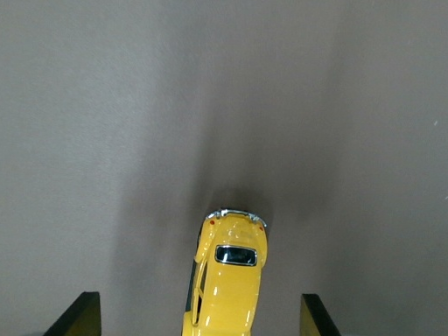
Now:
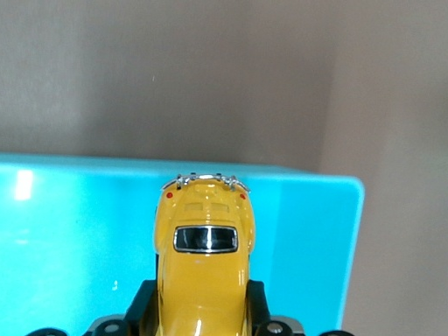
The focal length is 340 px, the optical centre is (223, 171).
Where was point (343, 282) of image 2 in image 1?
out of view
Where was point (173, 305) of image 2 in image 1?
moved
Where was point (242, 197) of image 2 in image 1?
moved
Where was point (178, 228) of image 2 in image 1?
moved
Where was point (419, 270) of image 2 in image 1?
out of view
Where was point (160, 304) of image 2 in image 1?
moved
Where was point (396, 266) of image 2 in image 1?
out of view
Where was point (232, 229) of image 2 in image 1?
moved
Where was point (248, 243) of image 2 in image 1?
moved
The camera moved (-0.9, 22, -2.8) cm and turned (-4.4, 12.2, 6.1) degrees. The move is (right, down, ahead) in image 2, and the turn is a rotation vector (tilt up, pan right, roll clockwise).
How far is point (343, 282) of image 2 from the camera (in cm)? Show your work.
Same point in image 1: out of view, so can't triangulate
Depth by eye ≈ 25.1 cm
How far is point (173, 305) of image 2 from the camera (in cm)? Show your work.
Same point in image 1: it moved, so can't triangulate
Depth by eye ≈ 14.0 cm
